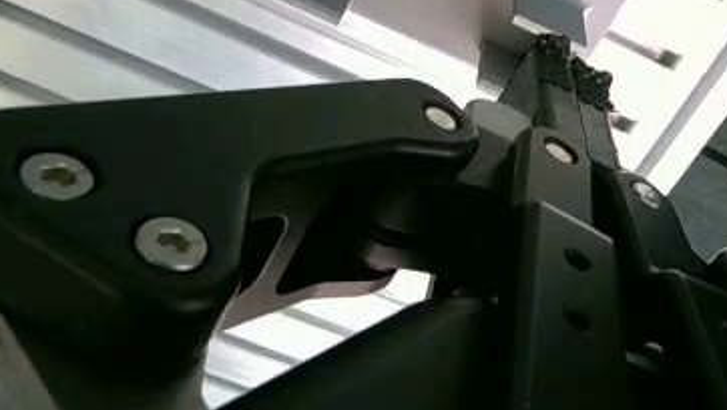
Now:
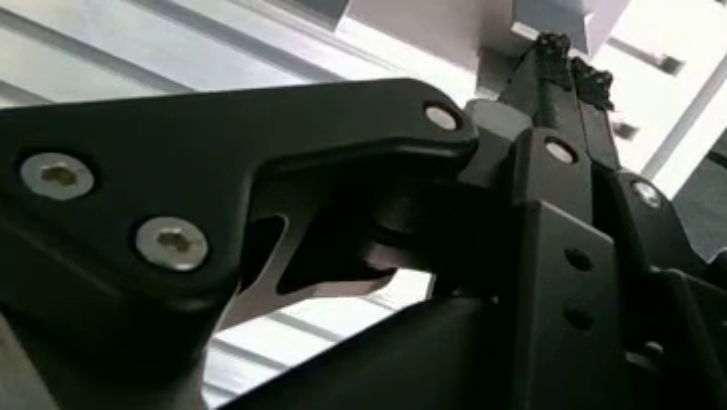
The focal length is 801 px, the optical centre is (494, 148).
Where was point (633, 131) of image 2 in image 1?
[631, 124]
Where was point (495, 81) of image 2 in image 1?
[496, 74]
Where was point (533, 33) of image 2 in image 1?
[533, 26]
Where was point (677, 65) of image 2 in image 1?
[675, 59]
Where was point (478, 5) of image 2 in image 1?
out of view
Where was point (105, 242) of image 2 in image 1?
on the gripper
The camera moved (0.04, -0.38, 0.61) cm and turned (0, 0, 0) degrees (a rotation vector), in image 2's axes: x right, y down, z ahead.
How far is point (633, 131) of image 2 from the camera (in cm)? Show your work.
Match in image 1: (631, 124)
Lens distortion: small
With the camera's turn undone = (631, 124) rotated by (0, 0, 0) degrees = (631, 124)
Disparity in y = 124 − 131 = -7 px, too small to triangulate
Depth by eye ≈ 38.8 cm
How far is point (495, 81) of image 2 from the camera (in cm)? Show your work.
Match in image 1: (496, 74)
Lens distortion: small
With the camera's turn undone = (496, 74) rotated by (0, 0, 0) degrees = (496, 74)
Disparity in y = 74 − 81 = -7 px, too small to triangulate
Depth by eye ≈ 34.0 cm
